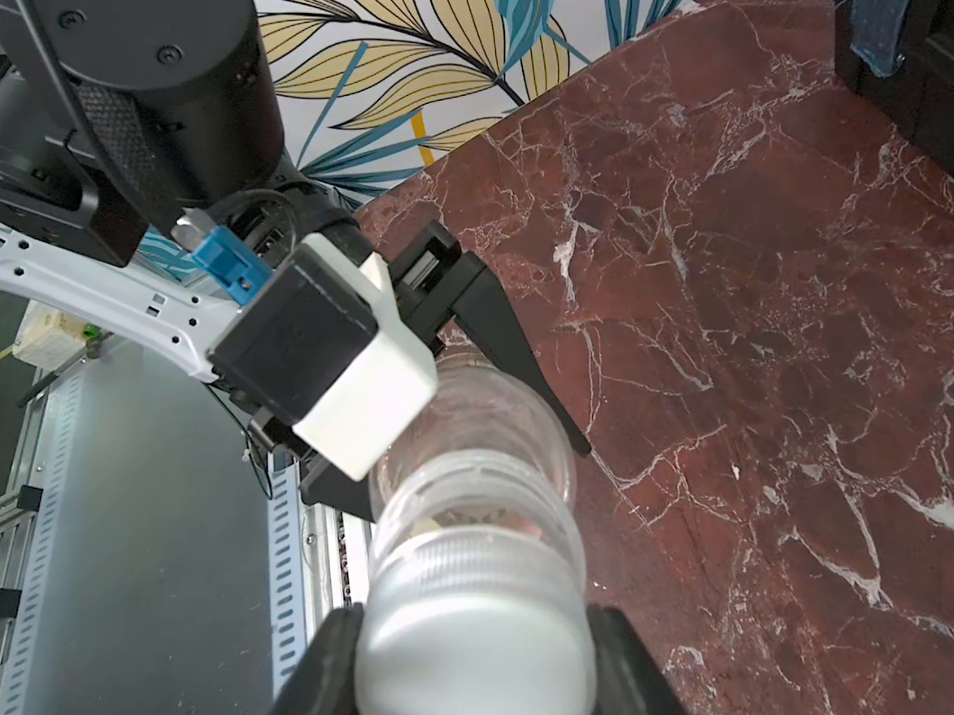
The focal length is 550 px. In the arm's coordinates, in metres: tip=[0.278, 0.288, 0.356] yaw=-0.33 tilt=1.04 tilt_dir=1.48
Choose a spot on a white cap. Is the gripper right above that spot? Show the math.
White cap: at (472, 653)
Where the gripper would land: (482, 635)
Error right in the picture ≈ 0.005 m
Error up in the picture ≈ -0.002 m
Picture right, in the arm's axes = (cos(yaw), sin(yaw)) = (cos(-0.33), sin(-0.33)) = (0.946, -0.324)
Picture up, in the arm's axes = (-sin(yaw), cos(yaw)) = (0.324, 0.946)
Move = error right × picture right + error up × picture up = 0.005 × (0.946, -0.324) + (-0.002) × (0.324, 0.946) = (0.004, -0.004) m
Target = tip + move = (0.278, 0.288) + (0.004, -0.004) = (0.282, 0.284) m
Length of the move = √(0.004² + (-0.004)²) = 0.006 m
Lined up (within 0.02 m)? 0.006 < 0.02, so yes
